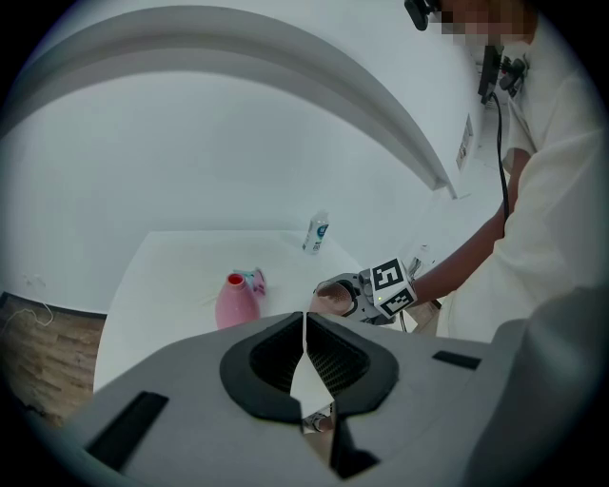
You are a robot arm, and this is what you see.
What depth would a depth sensor at the camera report for the point at 348,159? Use a full sentence.
Answer:
The point at 348,159 has a depth from the camera of 64.3 centimeters.
Check whether the distance from the camera to the point at 329,134 exceeds 24 centimeters.
Answer:
yep
Need the closer of the point at 206,244 and the point at 306,306 to the camera. Use a full sentence.
Answer:
Between the point at 206,244 and the point at 306,306, the one more in the foreground is the point at 306,306.
camera to the point at 367,352 distance pls
Use a full sentence.
Answer:
Measured from the camera, the point at 367,352 is 5.1 centimeters away.
How far does the camera sit from the point at 204,267? Use a full sentence.
Answer:
From where the picture was taken, the point at 204,267 is about 35.3 centimeters away.
